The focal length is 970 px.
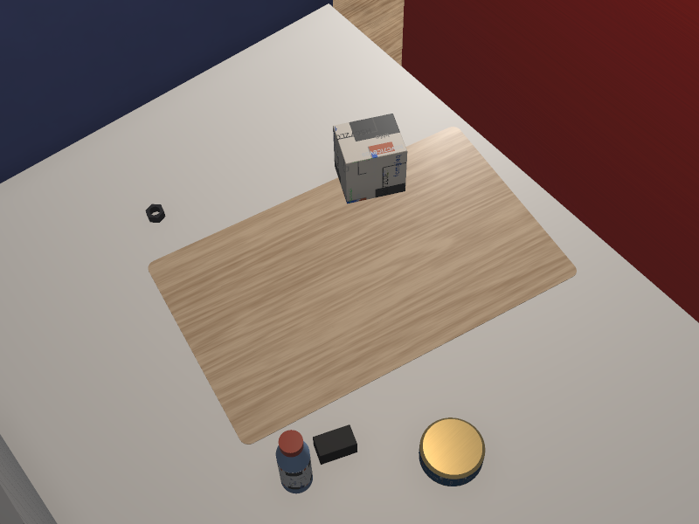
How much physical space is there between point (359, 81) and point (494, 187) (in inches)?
12.43

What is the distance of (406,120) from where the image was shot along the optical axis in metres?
1.613

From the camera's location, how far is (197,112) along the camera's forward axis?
1.630 metres

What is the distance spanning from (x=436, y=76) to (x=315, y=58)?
1.250ft

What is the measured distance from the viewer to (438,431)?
1265 mm

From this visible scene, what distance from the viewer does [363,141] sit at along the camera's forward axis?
1456mm

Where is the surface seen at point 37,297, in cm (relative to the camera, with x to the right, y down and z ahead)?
(-46.1, 5.2, 143.0)

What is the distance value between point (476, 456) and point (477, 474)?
0.107 ft

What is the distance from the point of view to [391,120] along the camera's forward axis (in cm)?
148.0

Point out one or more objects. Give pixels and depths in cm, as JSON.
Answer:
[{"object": "box", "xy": [370, 158], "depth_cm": 143.9}, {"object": "block", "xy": [335, 444], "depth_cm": 126.3}, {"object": "can", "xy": [452, 451], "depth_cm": 124.9}, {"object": "bottle", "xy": [294, 462], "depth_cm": 118.0}]

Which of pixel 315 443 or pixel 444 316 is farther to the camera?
pixel 444 316

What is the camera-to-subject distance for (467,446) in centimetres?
125.2

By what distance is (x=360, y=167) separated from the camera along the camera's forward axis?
144.9 cm

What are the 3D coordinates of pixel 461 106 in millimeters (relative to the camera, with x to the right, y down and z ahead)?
(229, -316, 1976)

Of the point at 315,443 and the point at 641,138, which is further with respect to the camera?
the point at 641,138

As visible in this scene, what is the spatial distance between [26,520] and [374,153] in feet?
2.625

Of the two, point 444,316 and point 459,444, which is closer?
point 459,444

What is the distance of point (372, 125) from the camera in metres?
1.475
